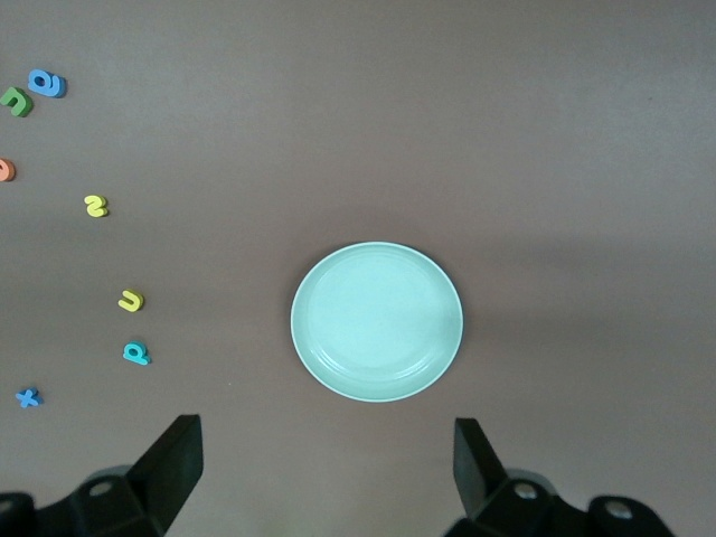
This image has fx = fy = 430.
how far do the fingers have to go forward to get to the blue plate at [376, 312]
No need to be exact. 14 in.
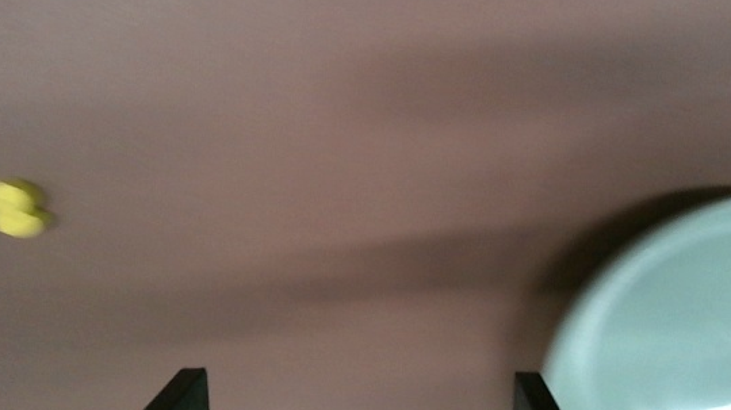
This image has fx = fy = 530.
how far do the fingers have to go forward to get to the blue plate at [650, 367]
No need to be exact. 4 in.
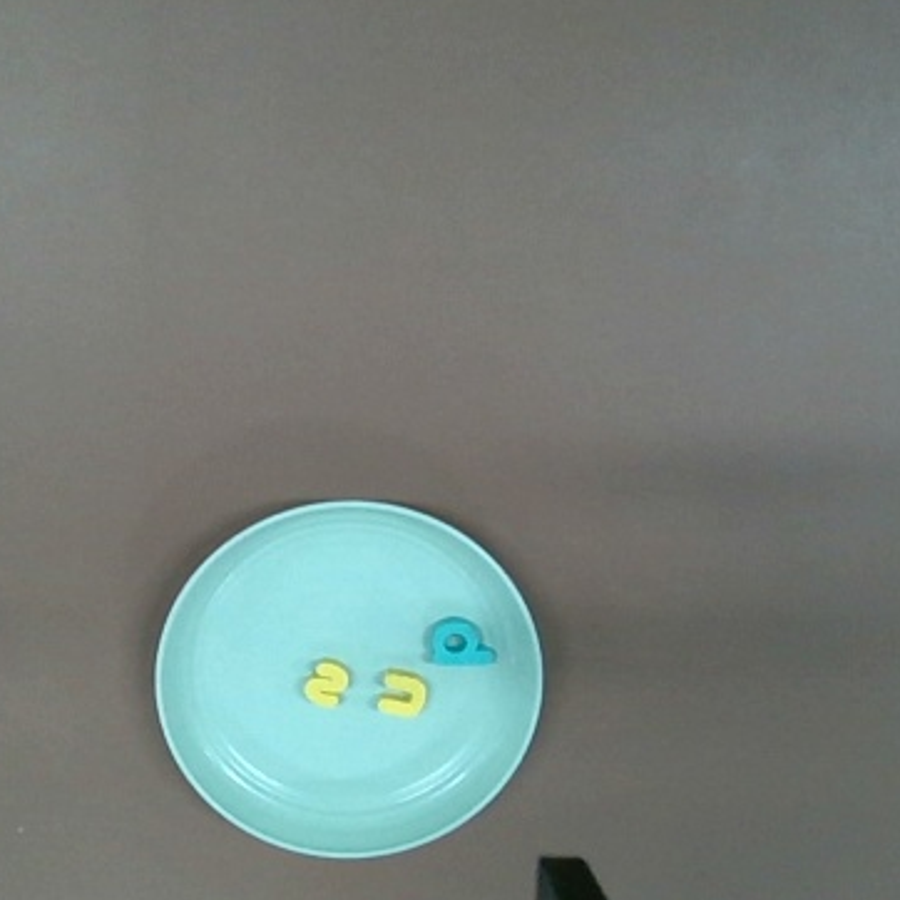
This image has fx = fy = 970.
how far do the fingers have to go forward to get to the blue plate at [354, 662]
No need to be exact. 13 in.
